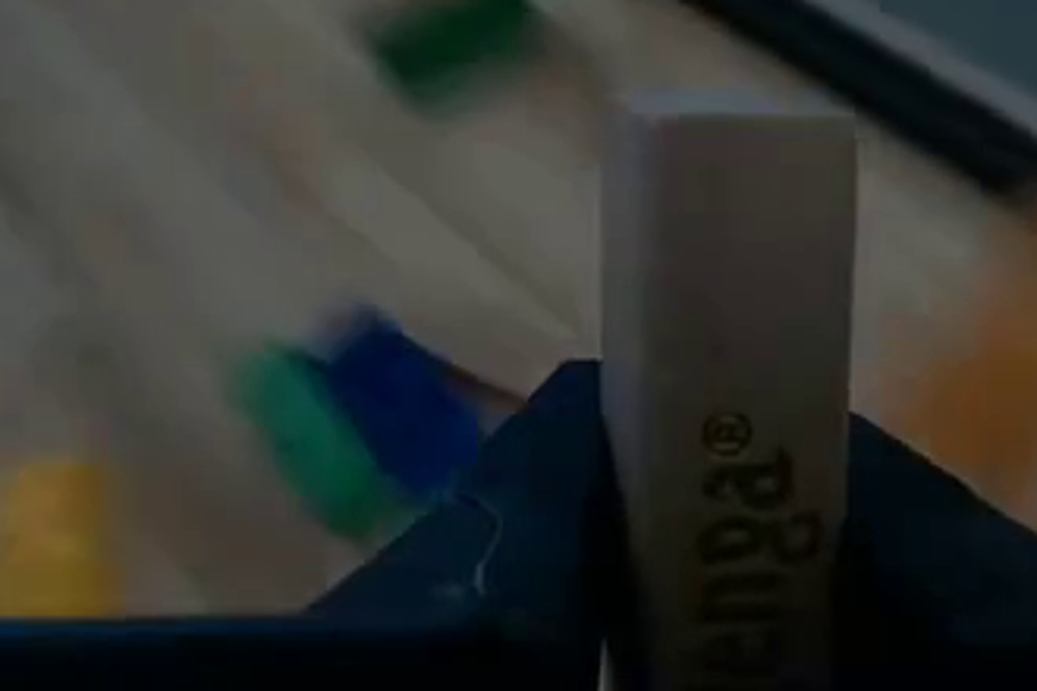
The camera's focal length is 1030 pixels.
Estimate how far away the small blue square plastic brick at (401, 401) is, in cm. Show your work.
Real size ≈ 3.1 cm
Opposite edges: (359, 430), (446, 373)
Size in the image = √((446 - 359)² + (430 - 373)²) = 104 px
Distance = focal length × real size / size in the image = 1030 × 3.1 / 104 = 30.7 cm
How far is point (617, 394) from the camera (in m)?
0.083
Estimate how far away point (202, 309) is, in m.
0.374
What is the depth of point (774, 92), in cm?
37.9
